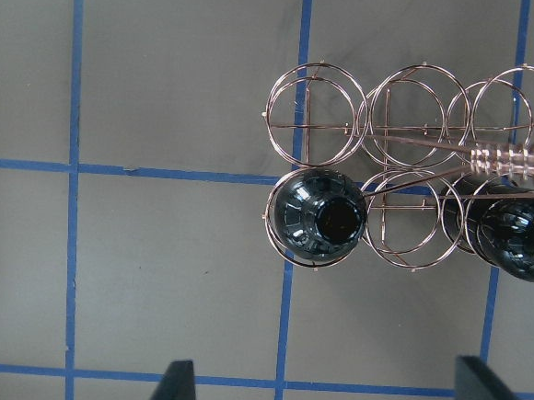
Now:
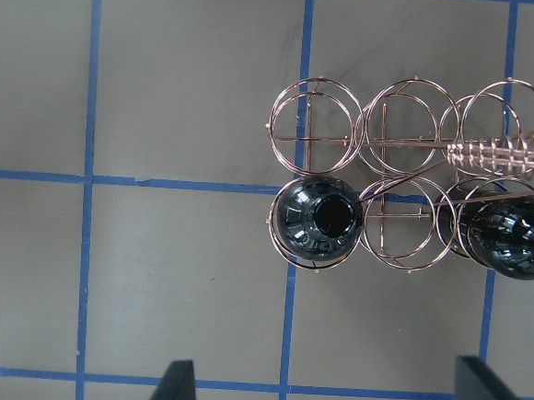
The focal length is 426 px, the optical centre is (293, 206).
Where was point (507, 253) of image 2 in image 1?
[519, 254]
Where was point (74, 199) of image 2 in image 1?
[59, 188]
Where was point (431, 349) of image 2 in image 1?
[432, 345]
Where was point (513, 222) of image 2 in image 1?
[526, 221]
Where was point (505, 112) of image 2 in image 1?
[516, 99]
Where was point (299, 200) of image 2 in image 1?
[299, 197]
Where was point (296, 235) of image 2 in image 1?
[294, 234]
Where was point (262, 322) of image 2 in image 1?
[258, 317]
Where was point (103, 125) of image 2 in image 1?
[88, 110]
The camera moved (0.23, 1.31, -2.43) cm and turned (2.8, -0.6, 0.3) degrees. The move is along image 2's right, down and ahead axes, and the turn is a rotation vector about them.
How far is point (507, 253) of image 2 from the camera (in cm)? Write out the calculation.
In image 1: (519, 254)
Lens distortion: small
Without the rotation = (519, 254) rotated by (-2.8, 0.6, -0.3) degrees = (527, 274)
Disparity in y = 274 - 253 = 21 px
Pixels from centre = 274 - 206 = 68 px
Depth = (focal length * move down - pixels from centre * move ahead) / disparity = (426 * 1.31 - 68 * (-2.43)) / 21 = (558.06 - (-165.24)) / 21 = 723.3 / 21 = 34.4 cm
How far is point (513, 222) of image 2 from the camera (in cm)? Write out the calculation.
In image 1: (526, 221)
Lens distortion: small
Without the rotation = (526, 221) rotated by (-2.8, 0.6, -0.3) degrees = (533, 241)
Disparity in x = 533 - 513 = 20 px
Pixels from centre = 533 - 293 = 240 px
Depth = (focal length * move right - pixels from centre * move ahead) / disparity = (426 * 0.23 - 240 * (-2.43)) / 20 = (97.98 - (-583.2)) / 20 = 681.18 / 20 = 34.1 cm
